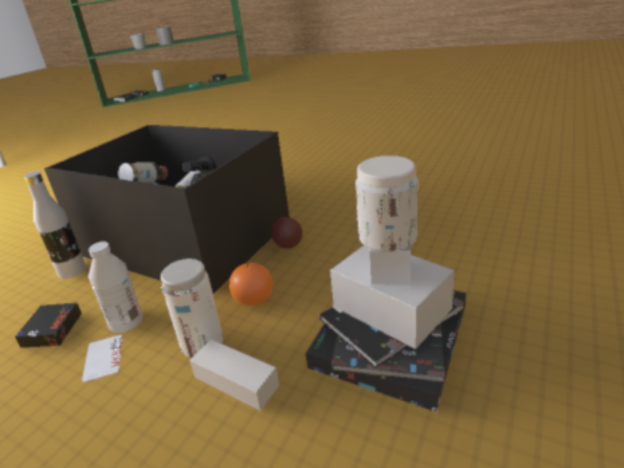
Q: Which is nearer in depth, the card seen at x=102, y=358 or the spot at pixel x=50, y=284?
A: card seen at x=102, y=358
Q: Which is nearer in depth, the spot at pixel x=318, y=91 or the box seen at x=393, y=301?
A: box seen at x=393, y=301
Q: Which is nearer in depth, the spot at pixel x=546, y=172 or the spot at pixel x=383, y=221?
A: spot at pixel x=383, y=221
